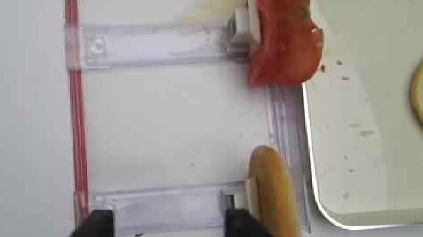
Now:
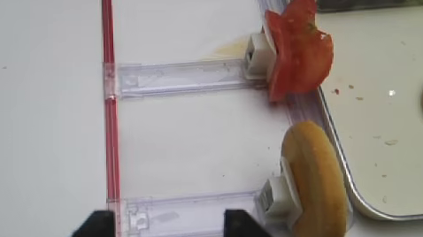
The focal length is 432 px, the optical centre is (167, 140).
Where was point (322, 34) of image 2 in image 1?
[314, 28]
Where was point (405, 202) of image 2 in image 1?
[366, 199]
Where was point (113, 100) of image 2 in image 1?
[78, 70]
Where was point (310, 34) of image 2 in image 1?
[301, 23]
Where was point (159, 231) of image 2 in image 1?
[127, 222]
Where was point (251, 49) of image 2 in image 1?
[234, 23]
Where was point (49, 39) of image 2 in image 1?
out of view
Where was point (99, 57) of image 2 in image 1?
[61, 10]
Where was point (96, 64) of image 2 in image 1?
[58, 20]
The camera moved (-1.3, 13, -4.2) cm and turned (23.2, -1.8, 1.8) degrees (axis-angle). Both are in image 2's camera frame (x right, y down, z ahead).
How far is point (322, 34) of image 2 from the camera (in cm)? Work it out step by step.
In image 1: (314, 28)
Lens distortion: small
Corrected for the turn = (314, 28) rotated by (-23.2, 1.8, -1.8) degrees = (325, 201)
Shift in y = 201 - 34 = 167 px
Pixels from centre = 201 - 140 = 61 px
Depth = (focal length * move down - pixels from centre * move ahead) / shift = (432 * 13 - 61 * (-4.2)) / 167 = (5616 - (-256.2)) / 167 = 5872.2 / 167 = 35.2 cm
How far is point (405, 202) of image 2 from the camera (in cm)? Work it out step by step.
In image 1: (366, 199)
Lens distortion: small
Corrected for the turn = (366, 199) rotated by (-23.2, 1.8, -1.8) degrees = (420, 394)
Shift in y = 394 - 202 = 192 px
Pixels from centre = 394 - 140 = 254 px
Depth = (focal length * move down - pixels from centre * move ahead) / shift = (432 * 13 - 254 * (-4.2)) / 192 = (5616 - (-1066.8)) / 192 = 6682.8 / 192 = 34.8 cm
